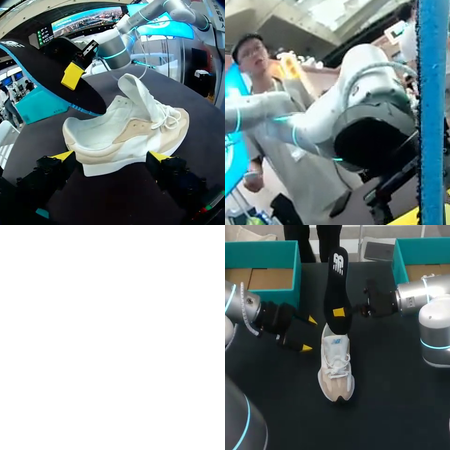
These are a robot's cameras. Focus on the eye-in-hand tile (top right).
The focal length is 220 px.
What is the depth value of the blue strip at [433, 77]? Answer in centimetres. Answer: about 4.9 centimetres
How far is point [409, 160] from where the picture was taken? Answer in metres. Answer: about 0.233 metres
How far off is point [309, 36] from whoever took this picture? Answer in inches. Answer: about 257.0 inches
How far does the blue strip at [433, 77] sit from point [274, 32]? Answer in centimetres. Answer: about 625.7 centimetres
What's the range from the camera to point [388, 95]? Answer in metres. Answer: about 0.303 metres
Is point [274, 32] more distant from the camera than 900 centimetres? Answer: no
